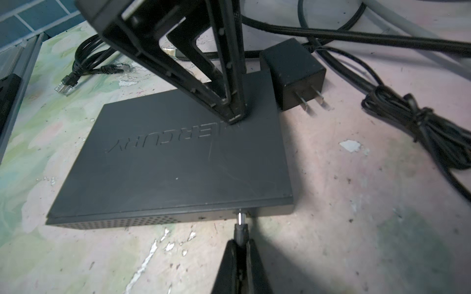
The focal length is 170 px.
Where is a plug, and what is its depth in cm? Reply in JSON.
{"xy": [296, 70], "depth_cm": 12.5}
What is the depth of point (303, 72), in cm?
12.4
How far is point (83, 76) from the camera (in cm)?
25.2
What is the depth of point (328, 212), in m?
0.099
